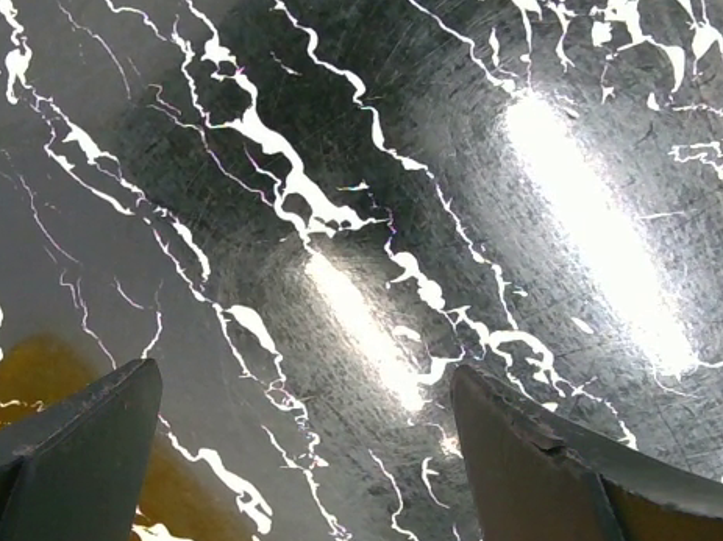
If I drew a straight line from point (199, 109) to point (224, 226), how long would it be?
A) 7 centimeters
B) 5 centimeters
B
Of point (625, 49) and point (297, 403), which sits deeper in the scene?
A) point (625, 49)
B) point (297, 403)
B
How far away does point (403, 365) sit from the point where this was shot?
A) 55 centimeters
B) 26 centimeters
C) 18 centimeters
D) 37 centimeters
B
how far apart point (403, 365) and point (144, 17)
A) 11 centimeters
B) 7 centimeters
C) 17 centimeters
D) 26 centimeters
C
